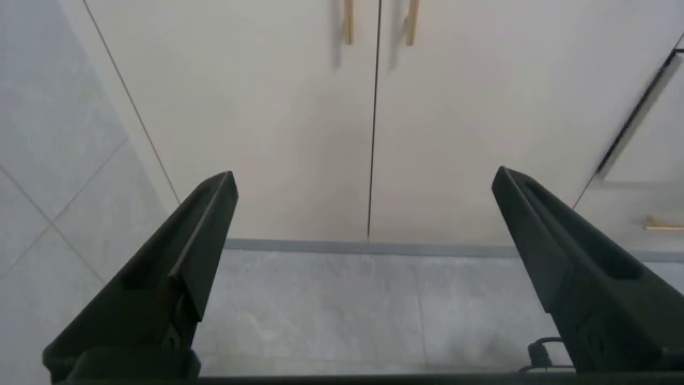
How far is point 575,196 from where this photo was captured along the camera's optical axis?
2.121 feet

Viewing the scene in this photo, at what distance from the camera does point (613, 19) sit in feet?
1.438

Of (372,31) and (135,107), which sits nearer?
(372,31)

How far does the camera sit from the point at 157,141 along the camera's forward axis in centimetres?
62.0

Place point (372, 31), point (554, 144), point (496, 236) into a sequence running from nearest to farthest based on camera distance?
point (372, 31)
point (554, 144)
point (496, 236)

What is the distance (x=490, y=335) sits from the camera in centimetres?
72.6

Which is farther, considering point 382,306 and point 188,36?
point 382,306

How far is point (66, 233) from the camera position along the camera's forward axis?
1.624ft

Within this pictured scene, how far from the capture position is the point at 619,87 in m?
0.499

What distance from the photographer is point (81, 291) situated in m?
0.525

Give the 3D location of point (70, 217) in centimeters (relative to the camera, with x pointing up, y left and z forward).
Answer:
(-3.0, 38.9, 49.7)

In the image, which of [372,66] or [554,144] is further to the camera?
[554,144]

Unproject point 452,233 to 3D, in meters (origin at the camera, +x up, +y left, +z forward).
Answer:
(-0.079, -0.241, 0.744)

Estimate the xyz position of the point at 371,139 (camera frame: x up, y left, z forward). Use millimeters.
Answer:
(97, -53, 591)

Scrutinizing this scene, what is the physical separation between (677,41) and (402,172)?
41.1cm

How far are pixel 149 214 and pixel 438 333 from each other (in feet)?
2.092

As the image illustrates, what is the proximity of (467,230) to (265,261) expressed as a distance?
481 millimetres

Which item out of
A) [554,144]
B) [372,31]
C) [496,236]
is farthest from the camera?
[496,236]

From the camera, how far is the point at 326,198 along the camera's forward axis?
2.275ft

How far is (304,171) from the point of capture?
2.125ft

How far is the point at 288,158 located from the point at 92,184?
1.015 ft

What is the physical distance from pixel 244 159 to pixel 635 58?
0.615 m

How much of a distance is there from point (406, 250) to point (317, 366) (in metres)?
0.336
